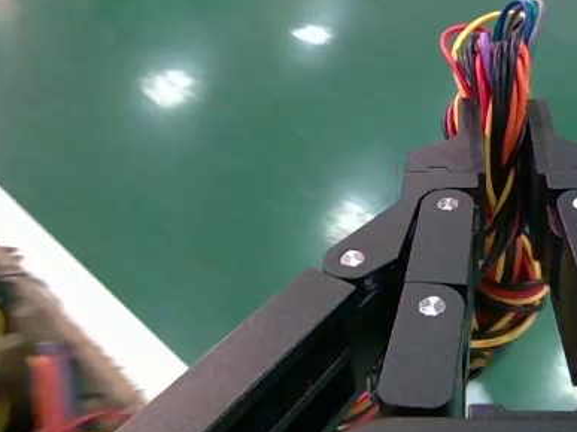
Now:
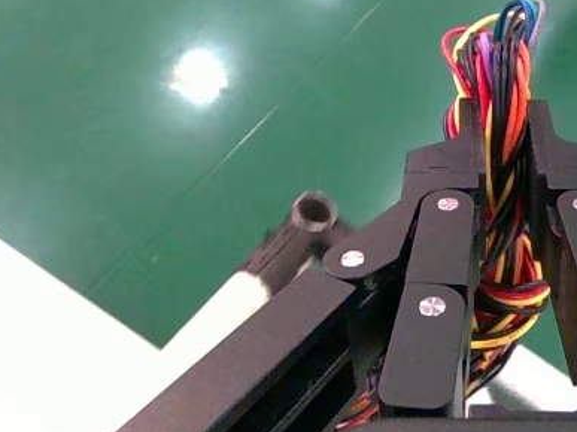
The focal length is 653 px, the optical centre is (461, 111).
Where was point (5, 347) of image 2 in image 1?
out of view
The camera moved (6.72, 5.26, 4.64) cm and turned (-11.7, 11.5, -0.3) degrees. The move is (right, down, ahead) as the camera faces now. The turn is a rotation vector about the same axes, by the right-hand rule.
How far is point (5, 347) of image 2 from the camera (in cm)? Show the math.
In image 1: out of view, so can't triangulate
Depth ≈ 53.2 cm
